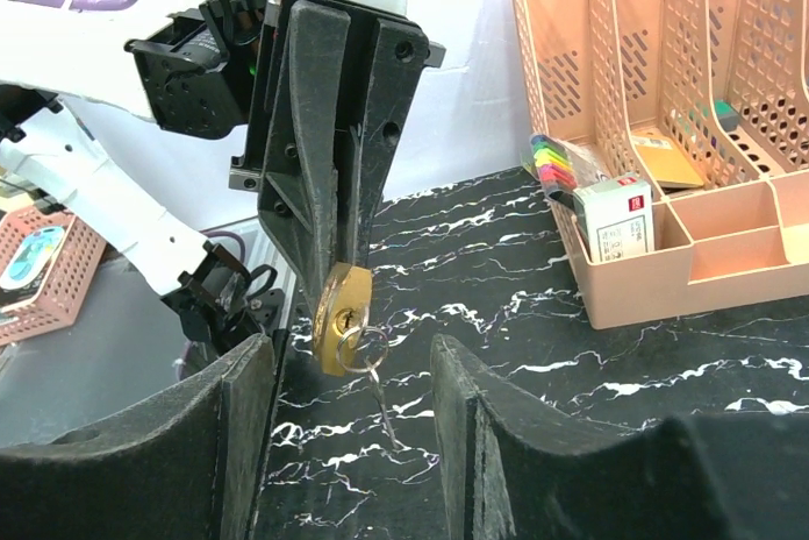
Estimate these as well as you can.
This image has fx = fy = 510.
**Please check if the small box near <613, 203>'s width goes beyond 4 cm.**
yes

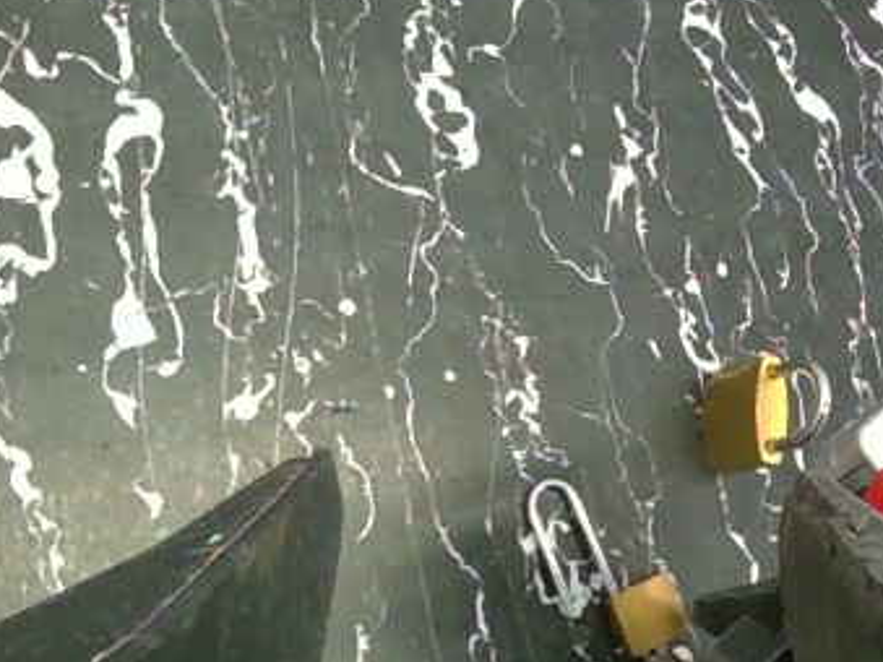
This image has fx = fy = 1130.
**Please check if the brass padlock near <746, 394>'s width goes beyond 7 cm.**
no

